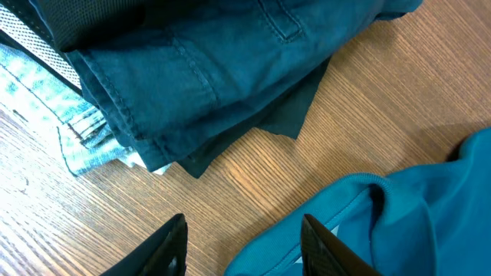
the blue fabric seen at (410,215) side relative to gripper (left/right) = right
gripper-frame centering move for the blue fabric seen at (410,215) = right by 13.4 centimetres / down by 7.3 centimetres
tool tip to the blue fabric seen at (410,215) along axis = 8.2 centimetres
